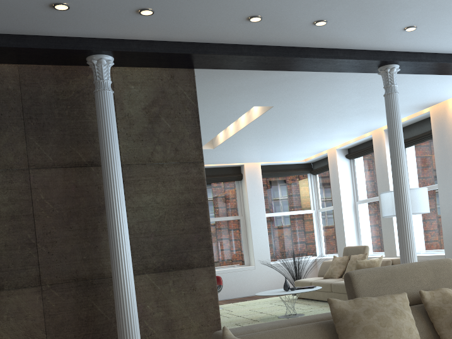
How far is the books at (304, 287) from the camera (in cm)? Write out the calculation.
Edges: (295, 288), (316, 287)
True span ≈ 32.0 cm
Span in pixels = √((316 - 295)² + (288 - 287)²) = 21 px
Focal length ≈ 560 px
Depth = focal length · true span / span in pixels = 560 · 32.0 / 21 = 853.3 cm
